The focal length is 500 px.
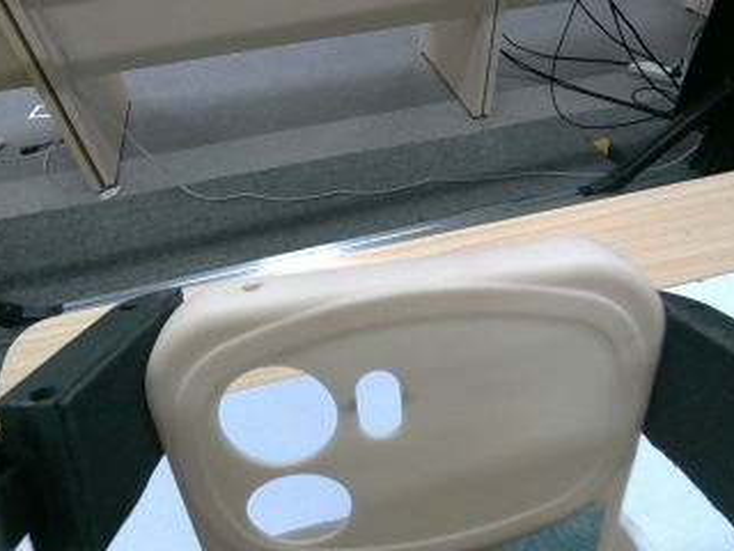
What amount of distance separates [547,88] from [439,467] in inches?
76.03

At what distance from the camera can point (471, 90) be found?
1.632m

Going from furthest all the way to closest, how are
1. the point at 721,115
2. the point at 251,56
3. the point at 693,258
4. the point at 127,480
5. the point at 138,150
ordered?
the point at 251,56, the point at 138,150, the point at 721,115, the point at 693,258, the point at 127,480

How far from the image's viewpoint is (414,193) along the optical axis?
1.425 metres

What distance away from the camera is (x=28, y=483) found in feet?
0.197

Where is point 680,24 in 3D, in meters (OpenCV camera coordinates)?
(1.289, -1.034, 2.041)

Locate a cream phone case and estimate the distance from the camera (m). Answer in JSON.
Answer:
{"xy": [407, 391], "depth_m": 0.077}

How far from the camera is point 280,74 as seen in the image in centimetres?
197.1

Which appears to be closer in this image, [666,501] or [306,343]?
[306,343]

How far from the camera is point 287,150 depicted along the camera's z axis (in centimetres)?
160.6

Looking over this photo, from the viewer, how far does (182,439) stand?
7.8 centimetres

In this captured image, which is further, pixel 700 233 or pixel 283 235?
pixel 283 235

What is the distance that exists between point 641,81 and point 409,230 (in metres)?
1.113

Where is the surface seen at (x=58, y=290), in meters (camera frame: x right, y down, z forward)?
(-0.782, 0.038, 1.248)

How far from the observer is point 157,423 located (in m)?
0.078

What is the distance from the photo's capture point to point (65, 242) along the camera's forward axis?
4.447 ft

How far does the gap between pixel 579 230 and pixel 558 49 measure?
6.222 ft
